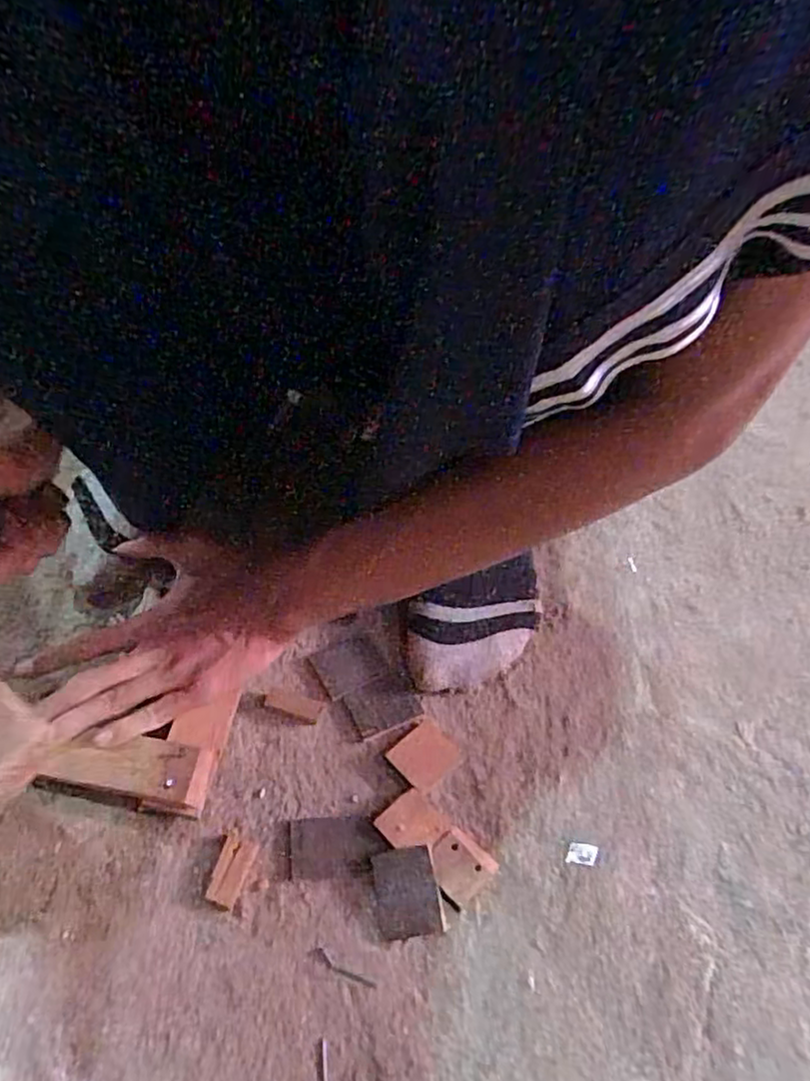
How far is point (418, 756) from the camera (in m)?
0.435
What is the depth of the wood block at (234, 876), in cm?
39.2
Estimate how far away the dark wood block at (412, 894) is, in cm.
39.3
